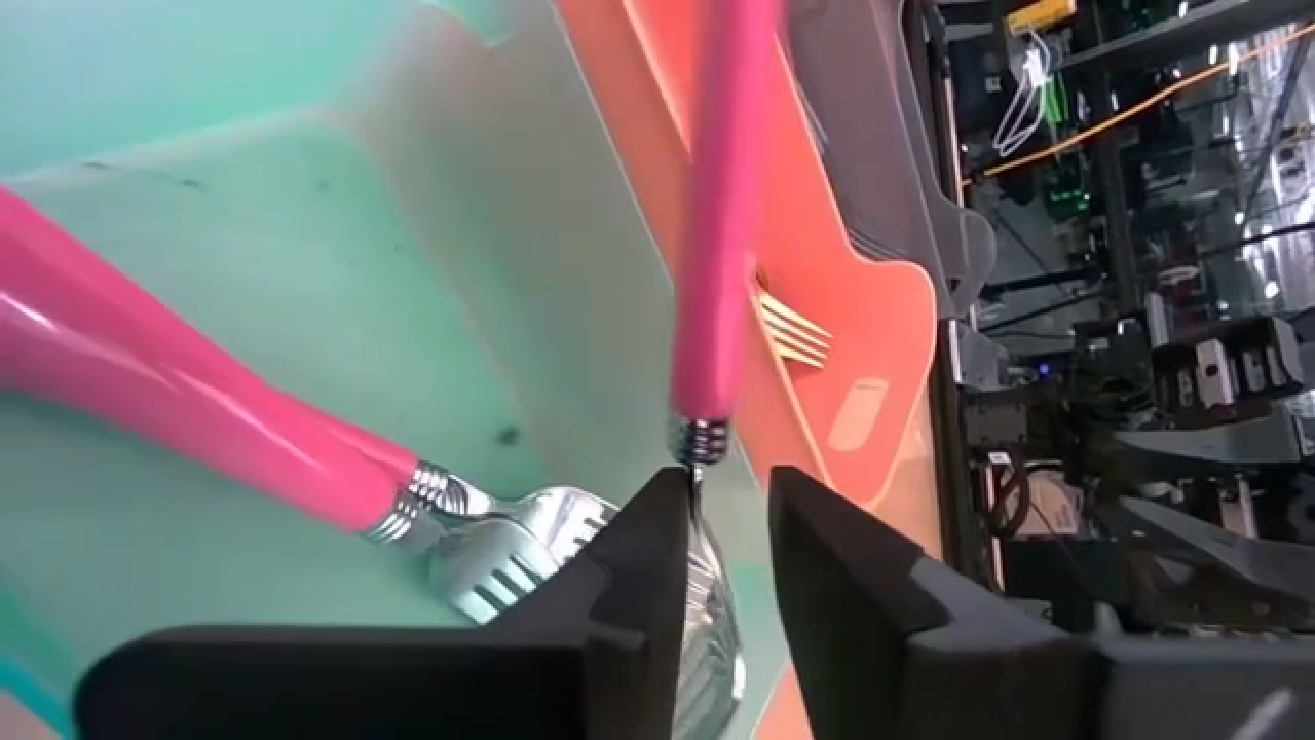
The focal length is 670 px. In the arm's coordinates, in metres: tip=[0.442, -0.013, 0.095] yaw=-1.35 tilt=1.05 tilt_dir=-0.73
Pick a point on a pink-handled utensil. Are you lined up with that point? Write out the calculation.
Pink-handled utensil: at (103, 352)
Going straight down, the gripper lands at: (432, 494)
Gap right in the picture ≈ -0.061 m
Gap up in the picture ≈ 0.024 m
Picture right, in the arm's axes = (cos(yaw), sin(yaw)) = (cos(-1.35), sin(-1.35)) = (0.219, -0.976)
Picture up, in the arm's axes = (-sin(yaw), cos(yaw)) = (0.976, 0.219)
Move = gap right × picture right + gap up × picture up = -0.061 × (0.219, -0.976) + 0.024 × (0.976, 0.219) = (0.010, 0.065) m
Goal = tip + move = (0.442, -0.013) + (0.010, 0.065) = (0.452, 0.052) m
Length of the move = √(0.010² + 0.065²) = 0.066 m
Lined up (within 0.02 m)? 0.066 ≥ 0.02, so no
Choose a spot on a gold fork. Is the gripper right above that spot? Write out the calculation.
Gold fork: at (802, 340)
Going straight down, the gripper lands at: (432, 494)
Gap right in the picture ≈ 0.166 m
Gap up in the picture ≈ 0.066 m
Picture right, in the arm's axes = (cos(yaw), sin(yaw)) = (cos(-1.35), sin(-1.35)) = (0.219, -0.976)
Picture up, in the arm's axes = (-sin(yaw), cos(yaw)) = (0.976, 0.219)
Move = gap right × picture right + gap up × picture up = 0.166 × (0.219, -0.976) + 0.066 × (0.976, 0.219) = (0.101, -0.148) m
Goal = tip + move = (0.442, -0.013) + (0.101, -0.148) = (0.543, -0.161) m
Length of the move = √(0.101² + (-0.148)²) = 0.179 m
Lined up (within 0.02 m)? 0.179 ≥ 0.02, so no
